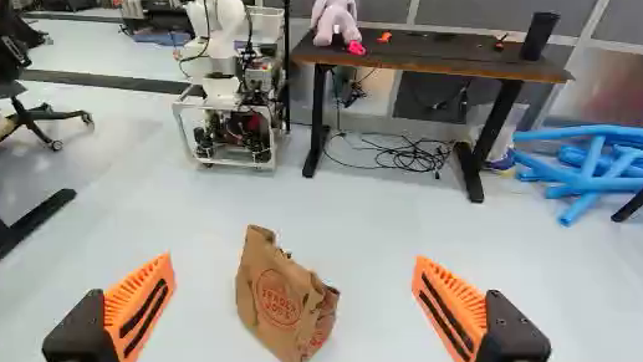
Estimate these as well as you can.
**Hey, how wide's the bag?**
0.344 meters

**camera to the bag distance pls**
0.853 meters

